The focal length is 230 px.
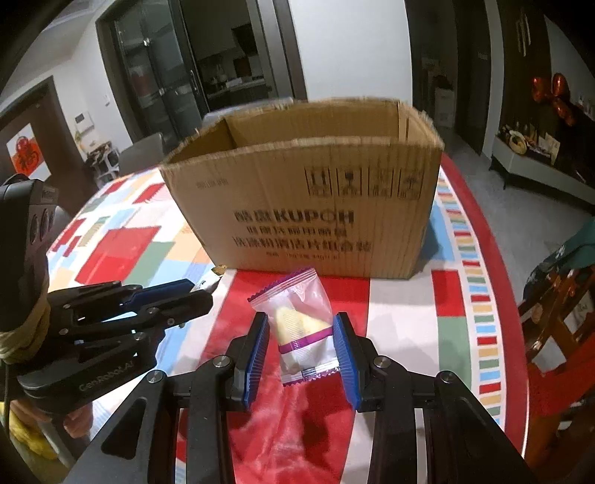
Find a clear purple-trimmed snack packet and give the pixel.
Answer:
[301,328]

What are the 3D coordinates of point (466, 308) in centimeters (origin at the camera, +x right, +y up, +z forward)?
(17.1, -5.4, 18.8)

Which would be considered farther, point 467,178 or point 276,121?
point 467,178

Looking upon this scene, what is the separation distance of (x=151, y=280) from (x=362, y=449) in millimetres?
337

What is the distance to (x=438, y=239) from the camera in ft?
0.833

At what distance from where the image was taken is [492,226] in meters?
1.155

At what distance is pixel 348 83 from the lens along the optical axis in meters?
0.959

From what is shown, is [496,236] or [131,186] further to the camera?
[496,236]

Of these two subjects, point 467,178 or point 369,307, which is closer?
point 369,307

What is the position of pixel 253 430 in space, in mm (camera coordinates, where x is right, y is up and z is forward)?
(-41, -148, 152)

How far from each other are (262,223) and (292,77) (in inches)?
49.13

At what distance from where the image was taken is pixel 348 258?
0.213m

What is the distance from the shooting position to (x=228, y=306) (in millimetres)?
242

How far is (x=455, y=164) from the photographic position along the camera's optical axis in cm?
172.1

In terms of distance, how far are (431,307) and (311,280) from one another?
14.8cm

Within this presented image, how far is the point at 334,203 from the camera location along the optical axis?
0.543ft

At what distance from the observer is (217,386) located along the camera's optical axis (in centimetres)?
6.3

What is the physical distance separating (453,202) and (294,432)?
1.202 ft
